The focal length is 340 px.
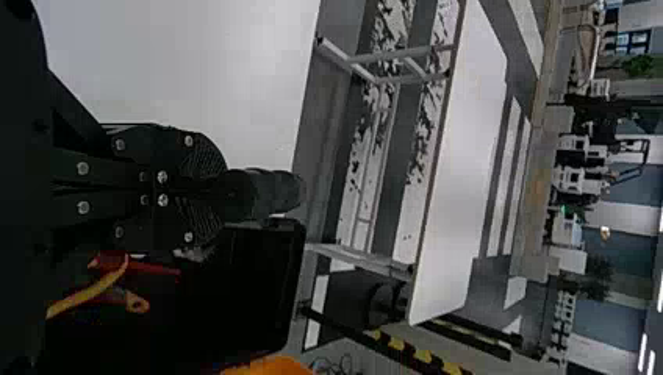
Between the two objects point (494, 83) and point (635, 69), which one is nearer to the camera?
point (494, 83)

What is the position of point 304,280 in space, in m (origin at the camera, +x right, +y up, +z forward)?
(-0.173, -0.501, 1.799)

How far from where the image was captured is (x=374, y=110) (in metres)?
2.115

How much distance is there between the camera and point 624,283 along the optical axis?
32.198 feet

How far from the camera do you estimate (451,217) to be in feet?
4.262

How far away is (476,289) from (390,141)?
9.625 feet

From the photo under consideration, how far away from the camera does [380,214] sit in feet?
7.603

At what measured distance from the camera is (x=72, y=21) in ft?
1.184

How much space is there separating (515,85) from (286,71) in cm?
483.6

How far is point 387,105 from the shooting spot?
220.0cm

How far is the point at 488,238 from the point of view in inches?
176.02

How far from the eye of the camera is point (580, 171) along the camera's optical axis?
7.344m

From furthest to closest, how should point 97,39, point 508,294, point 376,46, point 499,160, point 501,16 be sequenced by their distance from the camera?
point 508,294
point 499,160
point 501,16
point 376,46
point 97,39

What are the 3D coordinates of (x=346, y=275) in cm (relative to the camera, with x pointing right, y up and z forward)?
(5.9, -55.5, 209.8)

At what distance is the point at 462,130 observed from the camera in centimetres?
127.3

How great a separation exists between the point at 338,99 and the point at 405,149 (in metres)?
0.836

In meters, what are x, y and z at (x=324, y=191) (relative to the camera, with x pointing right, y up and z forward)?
(-0.067, -0.029, 1.839)

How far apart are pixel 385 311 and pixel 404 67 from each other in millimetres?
1729

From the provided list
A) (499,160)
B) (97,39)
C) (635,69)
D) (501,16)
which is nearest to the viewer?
(97,39)

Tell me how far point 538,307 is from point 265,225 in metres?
10.622

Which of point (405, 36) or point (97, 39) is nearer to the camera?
point (97, 39)

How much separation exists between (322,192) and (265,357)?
4.586 feet

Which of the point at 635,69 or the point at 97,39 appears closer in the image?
the point at 97,39
